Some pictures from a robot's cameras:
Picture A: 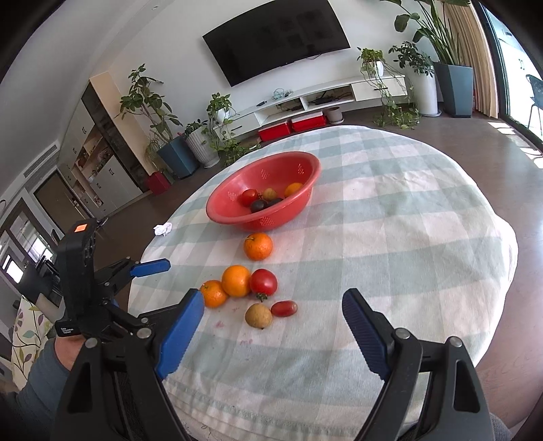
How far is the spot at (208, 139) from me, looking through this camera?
roughly 2.57 meters
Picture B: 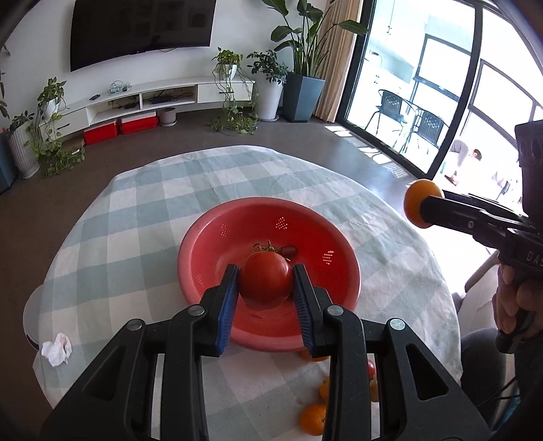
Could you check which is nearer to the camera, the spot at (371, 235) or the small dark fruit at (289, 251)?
the small dark fruit at (289, 251)
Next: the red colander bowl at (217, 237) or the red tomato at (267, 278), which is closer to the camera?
the red tomato
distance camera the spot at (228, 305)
roughly 0.09 meters
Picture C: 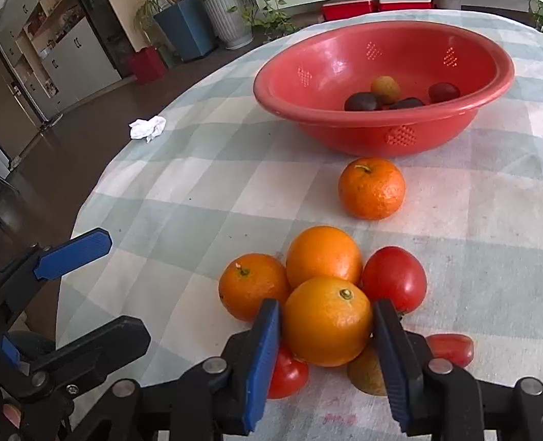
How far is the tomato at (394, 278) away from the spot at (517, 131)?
roughly 0.17 meters
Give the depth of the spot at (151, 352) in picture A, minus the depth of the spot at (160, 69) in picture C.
-2.64 meters
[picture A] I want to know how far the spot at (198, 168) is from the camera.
roughly 2.96 meters
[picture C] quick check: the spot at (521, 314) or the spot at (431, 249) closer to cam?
the spot at (521, 314)
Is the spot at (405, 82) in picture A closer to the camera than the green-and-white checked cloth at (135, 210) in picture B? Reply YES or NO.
NO
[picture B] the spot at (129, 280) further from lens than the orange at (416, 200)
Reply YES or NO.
YES
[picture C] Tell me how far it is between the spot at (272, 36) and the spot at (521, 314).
roughly 2.67 meters
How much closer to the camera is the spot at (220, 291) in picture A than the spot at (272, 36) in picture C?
2.03 meters
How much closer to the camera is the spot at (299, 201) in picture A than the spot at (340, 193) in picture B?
0.17 meters
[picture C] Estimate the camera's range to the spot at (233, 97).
roughly 0.36 meters
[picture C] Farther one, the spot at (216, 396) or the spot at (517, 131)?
the spot at (517, 131)
